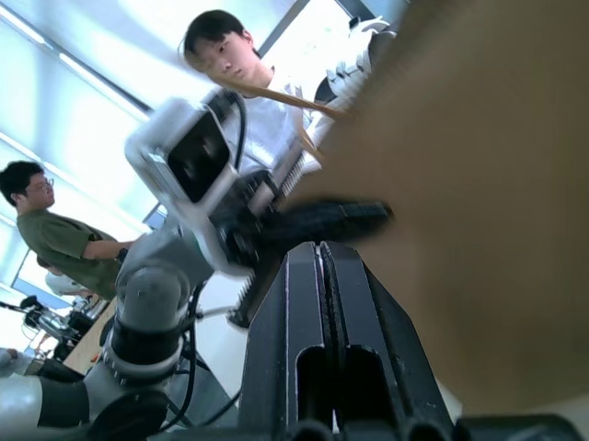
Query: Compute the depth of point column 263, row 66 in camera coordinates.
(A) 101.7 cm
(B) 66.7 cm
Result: (A) 101.7 cm
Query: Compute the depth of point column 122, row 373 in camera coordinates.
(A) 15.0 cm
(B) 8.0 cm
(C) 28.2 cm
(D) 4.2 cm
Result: (C) 28.2 cm
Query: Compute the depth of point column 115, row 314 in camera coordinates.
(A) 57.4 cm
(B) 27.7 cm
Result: (B) 27.7 cm
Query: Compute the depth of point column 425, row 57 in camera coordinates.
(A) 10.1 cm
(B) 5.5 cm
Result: (A) 10.1 cm
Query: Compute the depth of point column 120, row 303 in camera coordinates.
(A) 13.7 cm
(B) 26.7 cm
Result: (B) 26.7 cm
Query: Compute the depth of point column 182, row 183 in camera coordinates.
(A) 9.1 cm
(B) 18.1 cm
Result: (B) 18.1 cm
